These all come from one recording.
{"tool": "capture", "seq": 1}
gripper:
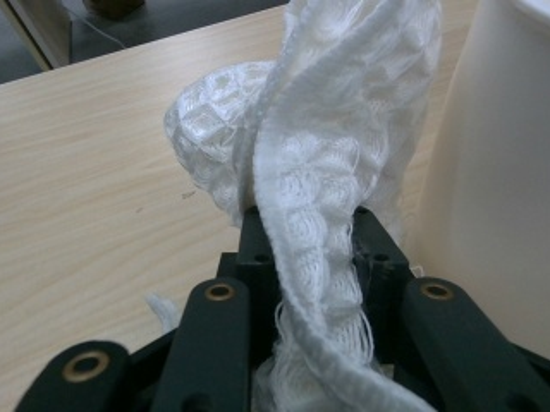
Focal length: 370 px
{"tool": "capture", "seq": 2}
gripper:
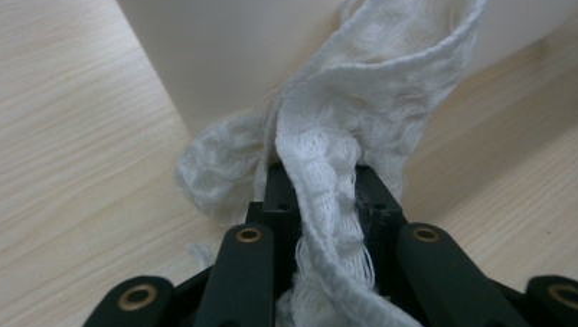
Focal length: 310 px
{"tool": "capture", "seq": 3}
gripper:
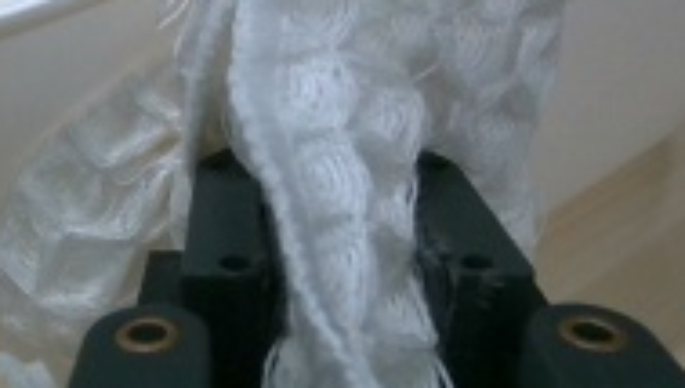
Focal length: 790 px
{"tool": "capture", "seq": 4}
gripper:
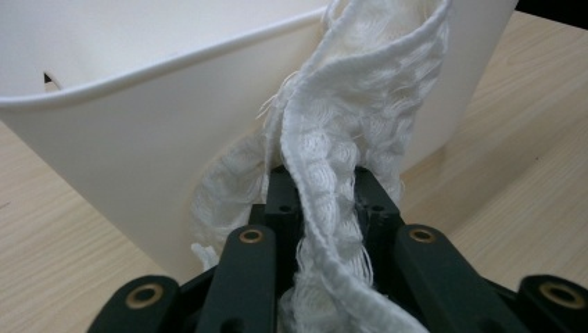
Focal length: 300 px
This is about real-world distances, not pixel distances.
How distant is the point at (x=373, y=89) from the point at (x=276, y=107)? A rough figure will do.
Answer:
Around 3 cm
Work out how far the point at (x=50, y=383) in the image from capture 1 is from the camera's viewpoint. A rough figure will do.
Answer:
Around 5 cm
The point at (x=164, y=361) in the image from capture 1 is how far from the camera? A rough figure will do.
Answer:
Around 7 cm
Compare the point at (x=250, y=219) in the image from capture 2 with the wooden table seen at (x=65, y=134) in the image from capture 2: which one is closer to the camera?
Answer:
The point at (x=250, y=219) in the image from capture 2
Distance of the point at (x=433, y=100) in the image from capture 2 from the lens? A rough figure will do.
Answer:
Around 10 cm
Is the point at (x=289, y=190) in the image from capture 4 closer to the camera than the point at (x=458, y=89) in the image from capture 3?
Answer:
Yes
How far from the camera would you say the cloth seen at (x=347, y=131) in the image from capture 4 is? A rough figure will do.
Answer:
Around 10 cm
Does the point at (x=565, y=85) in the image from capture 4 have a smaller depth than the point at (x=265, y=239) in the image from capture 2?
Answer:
No
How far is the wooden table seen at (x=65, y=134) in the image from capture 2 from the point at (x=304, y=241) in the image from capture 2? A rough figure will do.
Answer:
Around 18 cm
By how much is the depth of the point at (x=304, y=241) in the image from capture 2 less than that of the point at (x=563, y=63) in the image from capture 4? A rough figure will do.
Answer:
23 cm
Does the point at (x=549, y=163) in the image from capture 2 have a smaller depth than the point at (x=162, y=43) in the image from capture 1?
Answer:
Yes
